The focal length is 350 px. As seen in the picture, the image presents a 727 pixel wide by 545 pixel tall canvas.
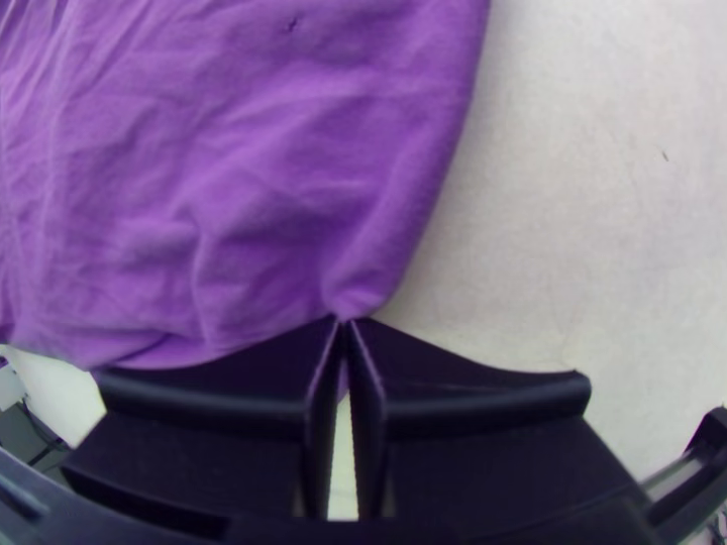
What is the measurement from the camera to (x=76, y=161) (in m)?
0.10

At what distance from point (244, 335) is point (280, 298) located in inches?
0.78

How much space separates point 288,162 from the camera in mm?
90

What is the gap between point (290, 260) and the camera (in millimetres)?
103

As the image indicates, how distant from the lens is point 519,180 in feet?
0.30

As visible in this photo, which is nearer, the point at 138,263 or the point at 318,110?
the point at 318,110

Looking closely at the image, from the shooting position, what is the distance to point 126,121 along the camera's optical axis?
9.3cm

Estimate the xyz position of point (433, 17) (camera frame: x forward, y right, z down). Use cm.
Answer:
(7.1, 1.9, -6.6)

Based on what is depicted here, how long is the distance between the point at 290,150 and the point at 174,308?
2.94 inches

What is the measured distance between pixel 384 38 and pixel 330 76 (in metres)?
0.02

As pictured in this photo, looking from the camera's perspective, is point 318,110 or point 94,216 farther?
point 94,216

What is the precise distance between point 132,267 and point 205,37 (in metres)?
0.09

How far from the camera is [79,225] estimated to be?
0.11 m

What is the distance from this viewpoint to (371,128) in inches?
3.40

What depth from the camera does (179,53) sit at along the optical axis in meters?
0.08

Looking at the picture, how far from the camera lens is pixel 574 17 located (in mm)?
68

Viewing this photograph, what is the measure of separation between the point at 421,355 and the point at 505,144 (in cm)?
6.4

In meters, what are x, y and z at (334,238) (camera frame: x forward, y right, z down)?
(0.099, -0.008, -0.010)

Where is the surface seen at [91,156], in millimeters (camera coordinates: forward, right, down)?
(98, -106, -42)

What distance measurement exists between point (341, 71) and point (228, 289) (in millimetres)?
74

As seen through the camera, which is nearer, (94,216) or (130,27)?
(130,27)
